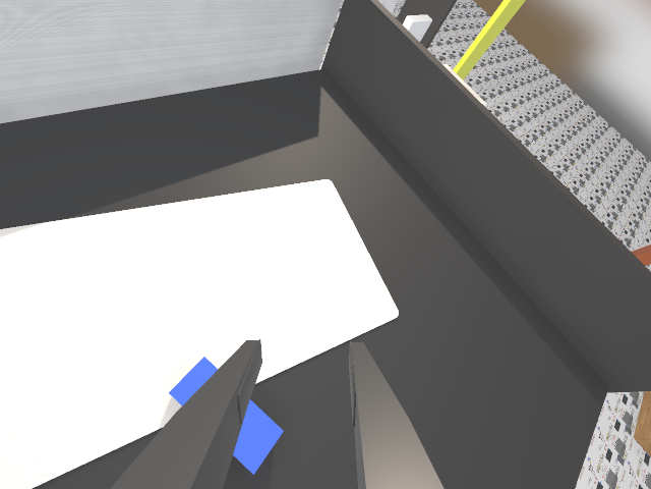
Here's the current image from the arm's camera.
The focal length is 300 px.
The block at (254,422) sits 30.5 centimetres from the camera.
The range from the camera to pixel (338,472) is 34.4 centimetres.
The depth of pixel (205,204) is 44.0 centimetres.
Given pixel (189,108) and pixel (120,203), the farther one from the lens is pixel (189,108).
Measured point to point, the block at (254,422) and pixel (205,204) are 29.5 centimetres apart.
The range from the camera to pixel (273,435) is 30.5 centimetres.
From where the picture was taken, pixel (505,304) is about 55.3 centimetres away.
